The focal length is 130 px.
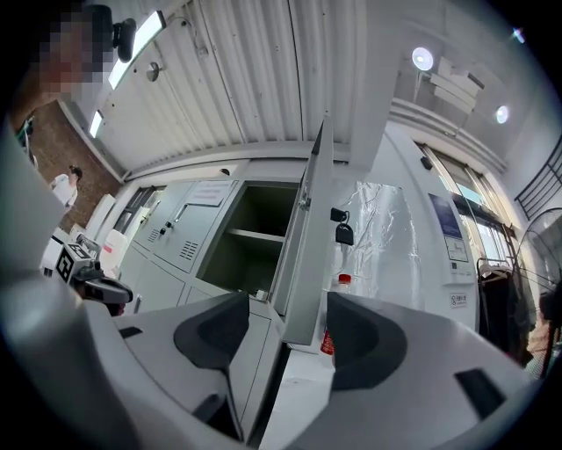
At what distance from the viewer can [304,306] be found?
0.086 m

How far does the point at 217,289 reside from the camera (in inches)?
12.91

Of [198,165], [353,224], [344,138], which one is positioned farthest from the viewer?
[198,165]

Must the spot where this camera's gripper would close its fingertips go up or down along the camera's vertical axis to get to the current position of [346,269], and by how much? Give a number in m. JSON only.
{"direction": "down", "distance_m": 0.070}

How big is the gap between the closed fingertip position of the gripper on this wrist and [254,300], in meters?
0.247

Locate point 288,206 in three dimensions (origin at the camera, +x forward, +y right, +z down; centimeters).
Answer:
(61.4, 2.1, -9.8)

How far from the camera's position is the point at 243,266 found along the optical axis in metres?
0.625

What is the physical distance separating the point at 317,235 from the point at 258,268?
60.5 centimetres

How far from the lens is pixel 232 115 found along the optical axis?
1194 millimetres

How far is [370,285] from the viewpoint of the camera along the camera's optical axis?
341mm

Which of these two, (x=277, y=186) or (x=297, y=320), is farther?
(x=277, y=186)

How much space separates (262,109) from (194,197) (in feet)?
4.098

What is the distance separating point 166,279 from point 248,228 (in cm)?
39.7

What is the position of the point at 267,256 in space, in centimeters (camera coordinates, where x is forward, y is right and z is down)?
(59.3, -7.5, 12.8)

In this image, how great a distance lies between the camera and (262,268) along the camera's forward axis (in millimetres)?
653

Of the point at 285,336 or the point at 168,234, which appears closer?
the point at 285,336

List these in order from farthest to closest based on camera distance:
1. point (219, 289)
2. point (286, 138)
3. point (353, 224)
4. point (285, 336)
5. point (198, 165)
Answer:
point (198, 165)
point (286, 138)
point (353, 224)
point (219, 289)
point (285, 336)

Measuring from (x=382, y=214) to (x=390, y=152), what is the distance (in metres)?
1.596

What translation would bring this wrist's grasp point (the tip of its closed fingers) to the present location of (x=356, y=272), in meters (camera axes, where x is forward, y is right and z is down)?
(0.253, 0.223, 0.079)

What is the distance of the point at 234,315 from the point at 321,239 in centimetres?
8.4

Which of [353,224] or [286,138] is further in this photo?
[286,138]

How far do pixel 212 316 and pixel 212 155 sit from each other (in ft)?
6.550

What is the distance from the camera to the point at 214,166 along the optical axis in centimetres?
155.1

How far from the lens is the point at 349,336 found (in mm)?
58

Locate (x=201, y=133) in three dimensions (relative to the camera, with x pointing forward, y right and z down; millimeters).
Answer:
(1427, -1135, -1308)

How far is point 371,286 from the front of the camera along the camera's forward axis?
338mm

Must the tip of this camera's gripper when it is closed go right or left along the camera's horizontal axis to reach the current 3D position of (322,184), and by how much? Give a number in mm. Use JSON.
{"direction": "right", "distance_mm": 46}
